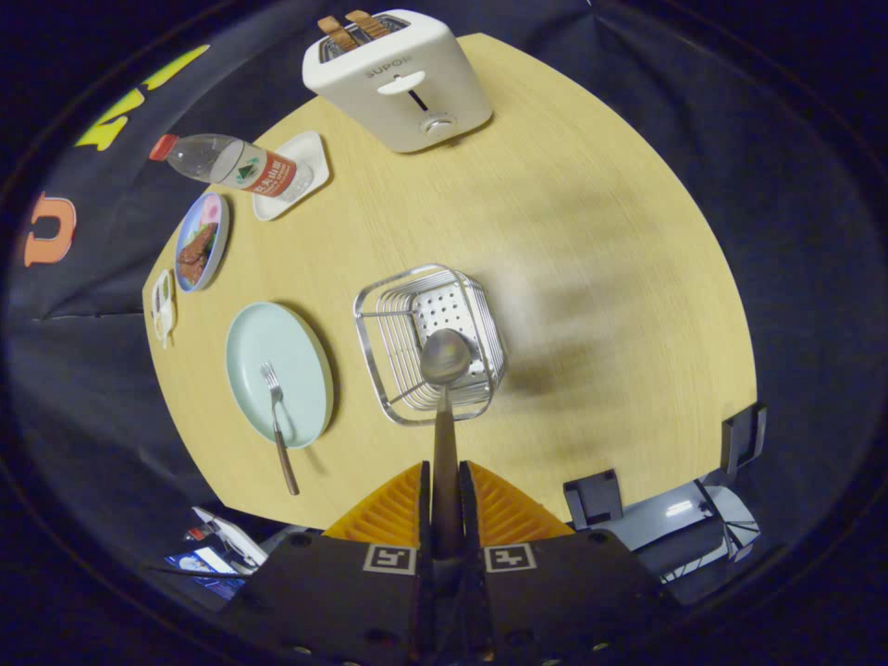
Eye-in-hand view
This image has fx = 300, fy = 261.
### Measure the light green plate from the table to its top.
1.8 centimetres.

